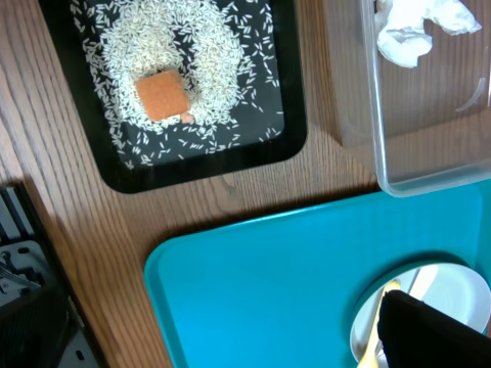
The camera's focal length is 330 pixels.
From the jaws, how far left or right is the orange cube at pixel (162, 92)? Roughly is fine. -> Left: 5 cm.
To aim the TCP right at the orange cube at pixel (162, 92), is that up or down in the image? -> Up.
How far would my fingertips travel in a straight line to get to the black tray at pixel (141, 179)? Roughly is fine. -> 25 cm.
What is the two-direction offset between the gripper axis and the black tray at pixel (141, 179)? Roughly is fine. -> Left: 8 cm, then down: 7 cm.
